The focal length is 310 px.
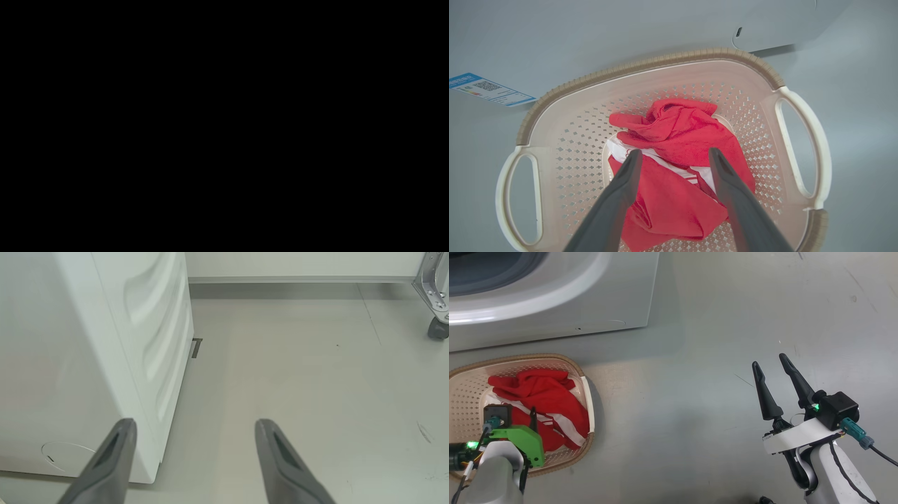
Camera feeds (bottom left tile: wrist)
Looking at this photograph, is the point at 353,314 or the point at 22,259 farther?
the point at 353,314

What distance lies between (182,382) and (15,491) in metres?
0.377

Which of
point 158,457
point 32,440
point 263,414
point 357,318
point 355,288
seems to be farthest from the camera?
point 355,288

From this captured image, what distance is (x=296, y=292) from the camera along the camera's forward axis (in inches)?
36.75

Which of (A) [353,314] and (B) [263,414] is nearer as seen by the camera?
(B) [263,414]

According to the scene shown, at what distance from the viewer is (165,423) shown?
50.0 centimetres

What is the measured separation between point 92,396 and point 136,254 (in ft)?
0.563

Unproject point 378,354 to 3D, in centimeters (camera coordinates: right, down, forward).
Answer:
(33.8, -5.1, 72.6)

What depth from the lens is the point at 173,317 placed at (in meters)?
0.530

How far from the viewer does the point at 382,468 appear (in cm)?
51.2

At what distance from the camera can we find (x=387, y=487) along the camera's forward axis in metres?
0.487

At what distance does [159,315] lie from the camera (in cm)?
44.4

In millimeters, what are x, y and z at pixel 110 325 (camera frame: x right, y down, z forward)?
(-113, -52, 292)

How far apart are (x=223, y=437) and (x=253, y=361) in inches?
8.90

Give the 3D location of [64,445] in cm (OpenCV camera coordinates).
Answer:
(-21.8, 9.3, 38.5)

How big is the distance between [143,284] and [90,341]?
0.145 m

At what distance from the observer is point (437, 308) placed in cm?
75.4

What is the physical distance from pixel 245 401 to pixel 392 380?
1.001ft

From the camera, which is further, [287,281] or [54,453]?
[287,281]

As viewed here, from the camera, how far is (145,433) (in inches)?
15.80

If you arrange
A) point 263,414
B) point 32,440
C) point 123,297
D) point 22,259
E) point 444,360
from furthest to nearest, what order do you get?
point 444,360
point 263,414
point 32,440
point 123,297
point 22,259

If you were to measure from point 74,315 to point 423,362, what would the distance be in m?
0.715

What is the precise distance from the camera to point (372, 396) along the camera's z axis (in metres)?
0.632
